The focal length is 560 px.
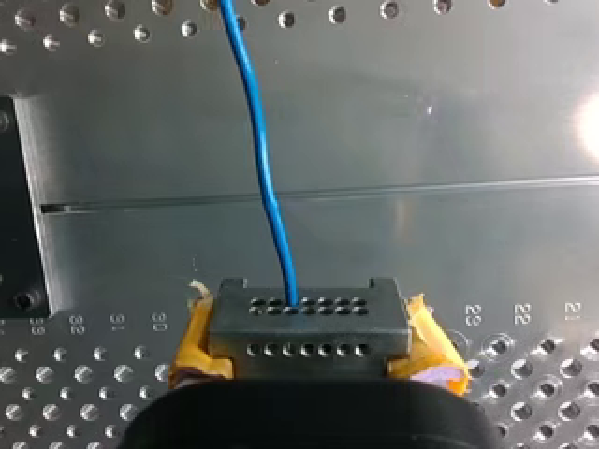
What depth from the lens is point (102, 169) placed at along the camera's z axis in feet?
0.81

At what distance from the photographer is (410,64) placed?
8.81 inches

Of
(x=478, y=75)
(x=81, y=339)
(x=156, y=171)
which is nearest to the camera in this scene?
(x=478, y=75)

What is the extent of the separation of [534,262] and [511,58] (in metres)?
0.08

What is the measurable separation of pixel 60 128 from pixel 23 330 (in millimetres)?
98

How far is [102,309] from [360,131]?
14.3cm

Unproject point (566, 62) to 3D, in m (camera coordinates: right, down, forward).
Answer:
(0.101, -0.061, 0.217)

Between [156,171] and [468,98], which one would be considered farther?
[156,171]

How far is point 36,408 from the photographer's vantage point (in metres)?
0.28

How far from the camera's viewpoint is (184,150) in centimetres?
24.1

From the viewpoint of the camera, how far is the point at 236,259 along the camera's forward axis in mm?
248

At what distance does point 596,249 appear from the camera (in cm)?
22.9

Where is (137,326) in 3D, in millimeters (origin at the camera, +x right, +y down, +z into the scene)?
(-75, 47, 260)

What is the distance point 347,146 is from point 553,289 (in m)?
0.10

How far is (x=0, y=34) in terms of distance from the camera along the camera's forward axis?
24.1 centimetres

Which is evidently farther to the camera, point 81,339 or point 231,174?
point 81,339

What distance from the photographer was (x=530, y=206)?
22.9cm
